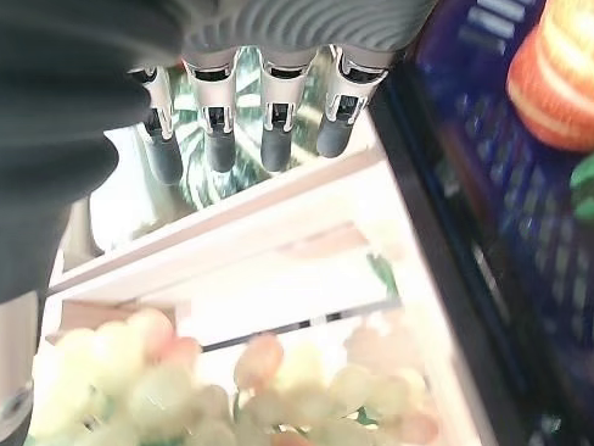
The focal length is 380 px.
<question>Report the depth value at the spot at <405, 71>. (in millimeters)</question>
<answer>Its depth is about 375 mm.</answer>
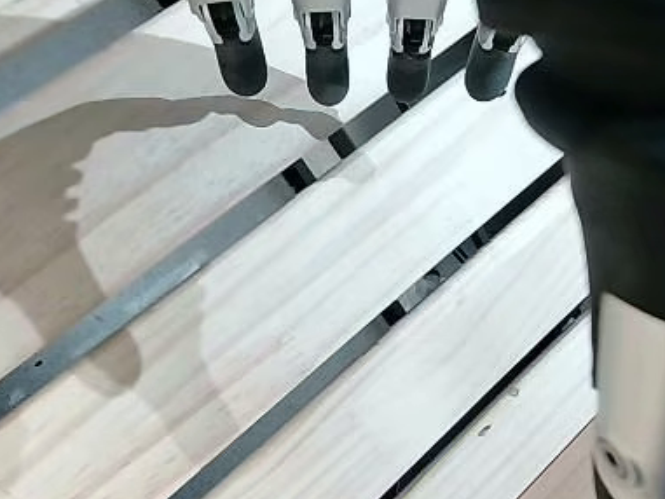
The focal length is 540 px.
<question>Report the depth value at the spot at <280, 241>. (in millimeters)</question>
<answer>Its depth is about 201 mm.</answer>
